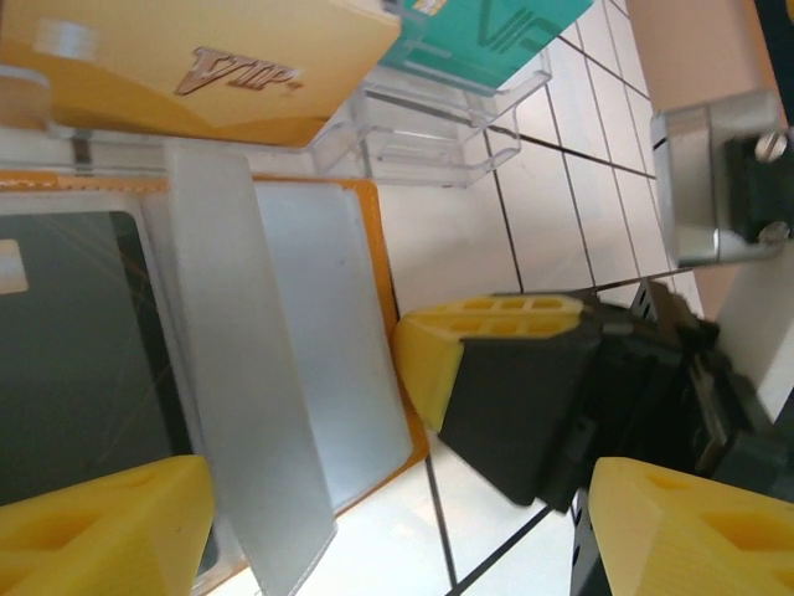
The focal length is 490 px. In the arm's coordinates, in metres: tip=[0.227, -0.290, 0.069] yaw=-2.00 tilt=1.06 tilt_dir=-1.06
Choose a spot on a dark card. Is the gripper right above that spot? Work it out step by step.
Dark card: at (73, 359)
Where the gripper would land: (291, 476)
Error right in the picture ≈ -0.045 m
Error up in the picture ≈ 0.024 m
Picture right, in the arm's axes = (cos(yaw), sin(yaw)) = (cos(-2.00), sin(-2.00)) = (-0.416, -0.909)
Picture up, in the arm's axes = (-sin(yaw), cos(yaw)) = (0.909, -0.416)
Move = error right * picture right + error up * picture up = -0.045 * (-0.416, -0.909) + 0.024 * (0.909, -0.416) = (0.041, 0.031) m
Goal = tip + move = (0.227, -0.290) + (0.041, 0.031) = (0.268, -0.259) m
Length of the move = sqrt(0.041^2 + 0.031^2) = 0.051 m
Lined up (within 0.02 m)? 0.051 >= 0.02, so no
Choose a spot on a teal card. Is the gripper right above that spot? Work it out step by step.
Teal card: at (496, 31)
Where the gripper would land: (291, 476)
Error right in the picture ≈ 0.052 m
Error up in the picture ≈ 0.153 m
Picture right, in the arm's axes = (cos(yaw), sin(yaw)) = (cos(-2.00), sin(-2.00)) = (-0.416, -0.909)
Picture up, in the arm's axes = (-sin(yaw), cos(yaw)) = (0.909, -0.416)
Move = error right * picture right + error up * picture up = 0.052 * (-0.416, -0.909) + 0.153 * (0.909, -0.416) = (0.117, -0.111) m
Goal = tip + move = (0.227, -0.290) + (0.117, -0.111) = (0.344, -0.401) m
Length of the move = sqrt(0.117^2 + (-0.111)^2) = 0.161 m
Lined up (within 0.02 m)? 0.161 >= 0.02, so no
